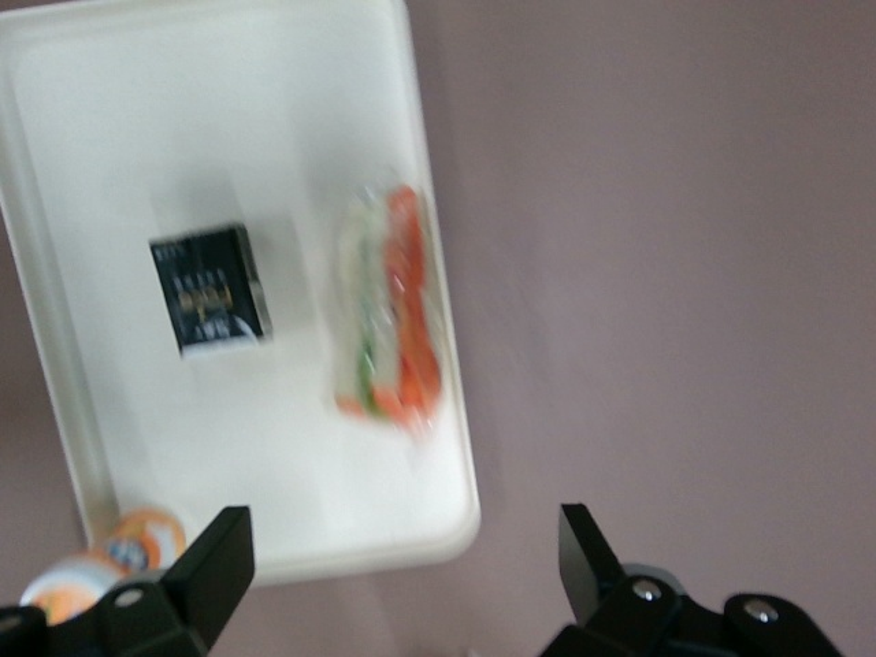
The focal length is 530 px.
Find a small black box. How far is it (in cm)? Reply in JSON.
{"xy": [211, 292], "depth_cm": 31.2}
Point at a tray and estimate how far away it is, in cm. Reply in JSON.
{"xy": [110, 138], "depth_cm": 32.9}
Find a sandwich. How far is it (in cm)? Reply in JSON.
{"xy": [396, 308], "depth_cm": 31.1}
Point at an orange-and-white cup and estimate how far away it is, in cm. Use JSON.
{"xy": [115, 549], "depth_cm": 31.9}
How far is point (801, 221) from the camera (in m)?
0.340
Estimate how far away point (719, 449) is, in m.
0.362
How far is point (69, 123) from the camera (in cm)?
32.7
